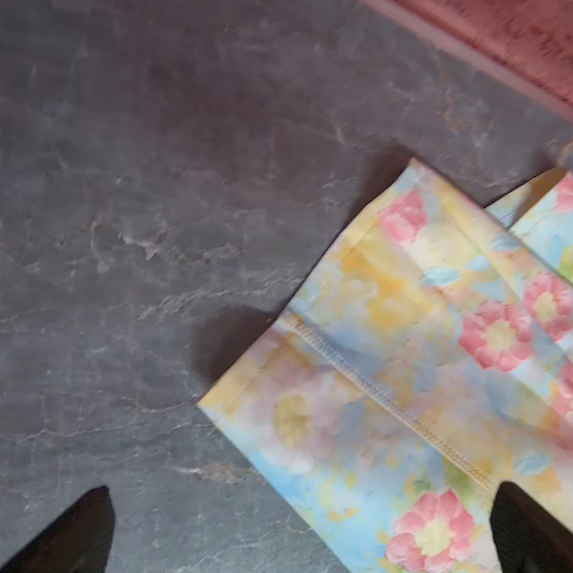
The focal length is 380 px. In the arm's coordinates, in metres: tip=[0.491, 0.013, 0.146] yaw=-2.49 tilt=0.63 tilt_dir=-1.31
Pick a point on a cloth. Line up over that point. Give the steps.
Cloth: at (460, 359)
Going straight down, the gripper lands at: (247, 416)
Error right in the picture ≈ 0.143 m
Error up in the picture ≈ 0.023 m
Picture right, in the arm's axes = (cos(yaw), sin(yaw)) = (cos(-2.49), sin(-2.49)) = (-0.795, -0.606)
Picture up, in the arm's axes = (-sin(yaw), cos(yaw)) = (0.606, -0.795)
Move = error right × picture right + error up × picture up = 0.143 × (-0.795, -0.606) + 0.023 × (0.606, -0.795) = (-0.100, -0.105) m
New position = tip + move = (0.491, 0.013) + (-0.100, -0.105) = (0.391, -0.092) m
Distance to move = √((-0.100)² + (-0.105)²) = 0.145 m
Lined up already (within 0.02 m)? 0.145 ≥ 0.02, so no
